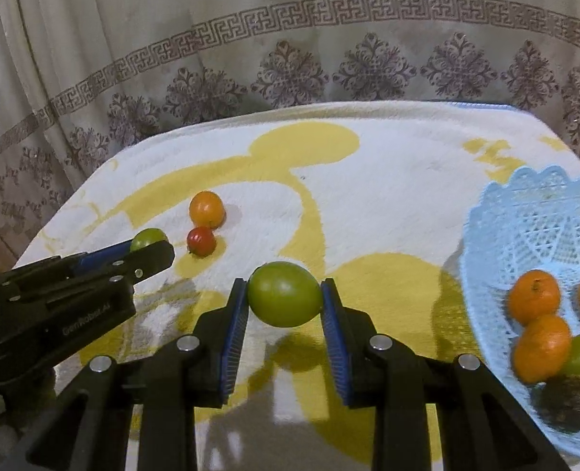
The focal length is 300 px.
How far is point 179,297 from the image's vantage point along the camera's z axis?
0.780ft

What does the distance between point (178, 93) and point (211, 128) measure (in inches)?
5.98

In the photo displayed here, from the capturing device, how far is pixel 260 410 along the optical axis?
0.161m

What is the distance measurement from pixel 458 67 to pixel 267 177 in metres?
0.389

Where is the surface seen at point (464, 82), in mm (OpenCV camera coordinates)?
(311, -263, 399)

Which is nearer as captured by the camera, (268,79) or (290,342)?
(290,342)

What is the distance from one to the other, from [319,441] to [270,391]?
46 millimetres

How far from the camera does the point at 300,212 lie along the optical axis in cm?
28.0

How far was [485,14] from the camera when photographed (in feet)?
0.961

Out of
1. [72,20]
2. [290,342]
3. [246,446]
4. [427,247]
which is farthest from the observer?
[72,20]

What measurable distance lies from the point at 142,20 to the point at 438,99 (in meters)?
0.572

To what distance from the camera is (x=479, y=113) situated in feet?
1.063

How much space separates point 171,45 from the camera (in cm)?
43.8

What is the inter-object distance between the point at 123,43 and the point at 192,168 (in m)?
0.345

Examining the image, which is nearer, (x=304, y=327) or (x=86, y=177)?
(x=304, y=327)

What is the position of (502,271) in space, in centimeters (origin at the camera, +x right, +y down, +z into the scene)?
(15.0, 2.8, 16.7)

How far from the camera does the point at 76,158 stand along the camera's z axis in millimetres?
549

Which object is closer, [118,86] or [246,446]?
[246,446]

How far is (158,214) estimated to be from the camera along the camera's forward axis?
32.1 centimetres

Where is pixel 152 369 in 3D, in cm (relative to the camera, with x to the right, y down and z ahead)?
(-3.5, 3.5, 6.5)

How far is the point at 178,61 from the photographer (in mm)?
462

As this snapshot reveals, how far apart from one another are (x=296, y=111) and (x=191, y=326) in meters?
0.353

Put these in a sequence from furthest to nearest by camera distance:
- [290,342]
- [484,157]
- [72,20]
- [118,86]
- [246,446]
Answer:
[118,86] > [72,20] > [484,157] > [290,342] > [246,446]
